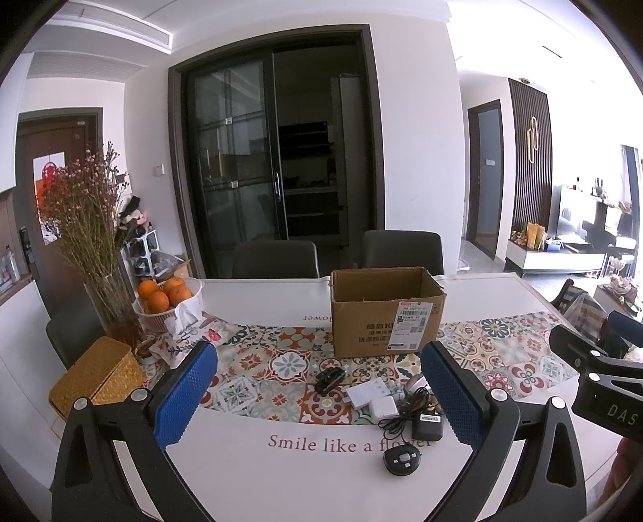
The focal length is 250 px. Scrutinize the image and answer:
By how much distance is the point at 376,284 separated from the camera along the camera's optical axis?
614 millimetres

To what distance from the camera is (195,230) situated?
1.90 meters

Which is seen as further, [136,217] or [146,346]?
[136,217]

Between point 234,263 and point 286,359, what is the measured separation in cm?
61.5

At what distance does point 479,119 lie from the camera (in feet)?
8.67

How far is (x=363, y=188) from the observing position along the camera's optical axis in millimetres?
1771

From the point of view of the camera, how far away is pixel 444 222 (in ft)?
5.25

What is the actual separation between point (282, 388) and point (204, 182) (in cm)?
182.2

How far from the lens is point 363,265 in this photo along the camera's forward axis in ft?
3.54

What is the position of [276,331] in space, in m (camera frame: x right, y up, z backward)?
(-0.115, -0.158, -0.649)

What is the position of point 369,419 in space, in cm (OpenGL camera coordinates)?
(9.1, -26.5, -38.4)

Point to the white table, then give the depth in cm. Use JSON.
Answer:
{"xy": [261, 292], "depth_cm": 85.3}

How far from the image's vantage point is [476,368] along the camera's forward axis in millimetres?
446

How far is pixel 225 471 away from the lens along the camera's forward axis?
0.950 feet

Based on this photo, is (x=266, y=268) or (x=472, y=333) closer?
(x=472, y=333)

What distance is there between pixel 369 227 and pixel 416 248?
2.856 feet

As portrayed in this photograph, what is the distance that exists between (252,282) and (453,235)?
4.850ft

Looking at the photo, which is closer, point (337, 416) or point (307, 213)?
point (337, 416)

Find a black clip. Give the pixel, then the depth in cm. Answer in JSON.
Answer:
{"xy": [328, 378], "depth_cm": 45.6}

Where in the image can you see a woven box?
(98, 375)

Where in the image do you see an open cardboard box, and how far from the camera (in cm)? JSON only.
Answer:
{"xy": [385, 313], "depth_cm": 47.7}
